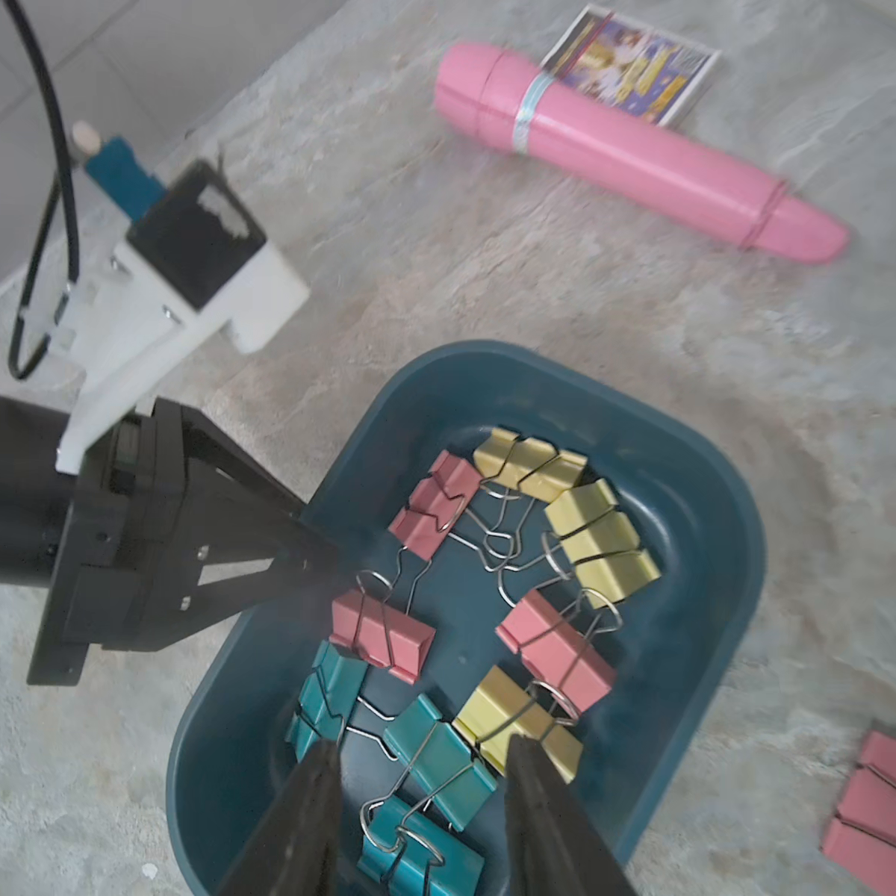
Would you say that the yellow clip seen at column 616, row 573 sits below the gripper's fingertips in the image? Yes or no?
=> no
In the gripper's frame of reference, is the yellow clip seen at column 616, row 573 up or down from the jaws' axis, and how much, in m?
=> down by 0.047m
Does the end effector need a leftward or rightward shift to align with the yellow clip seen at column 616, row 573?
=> right
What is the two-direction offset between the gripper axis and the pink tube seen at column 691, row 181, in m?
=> right by 0.134m, up by 0.098m
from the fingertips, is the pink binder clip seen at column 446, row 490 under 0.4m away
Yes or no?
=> yes
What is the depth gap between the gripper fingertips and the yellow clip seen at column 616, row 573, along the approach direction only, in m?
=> 0.116m
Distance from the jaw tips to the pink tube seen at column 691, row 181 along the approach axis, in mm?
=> 229mm
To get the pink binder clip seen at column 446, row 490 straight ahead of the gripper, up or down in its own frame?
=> down
